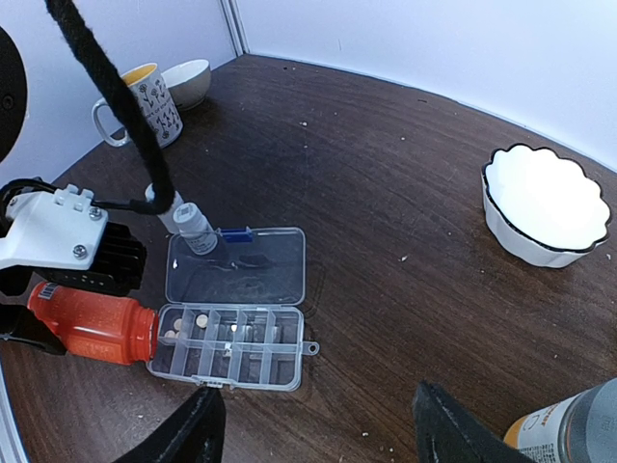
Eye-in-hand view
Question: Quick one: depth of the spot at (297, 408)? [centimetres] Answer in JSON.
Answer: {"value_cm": 21.4}

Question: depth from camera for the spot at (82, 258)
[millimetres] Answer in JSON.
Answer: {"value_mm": 128}

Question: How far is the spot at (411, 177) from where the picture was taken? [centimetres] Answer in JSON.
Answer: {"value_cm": 34.6}

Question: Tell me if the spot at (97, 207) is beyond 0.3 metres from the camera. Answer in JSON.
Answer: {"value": false}

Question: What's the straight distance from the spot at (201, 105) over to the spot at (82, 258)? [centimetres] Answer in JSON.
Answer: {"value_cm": 48.8}

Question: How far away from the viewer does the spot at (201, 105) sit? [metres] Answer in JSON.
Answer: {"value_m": 0.543}

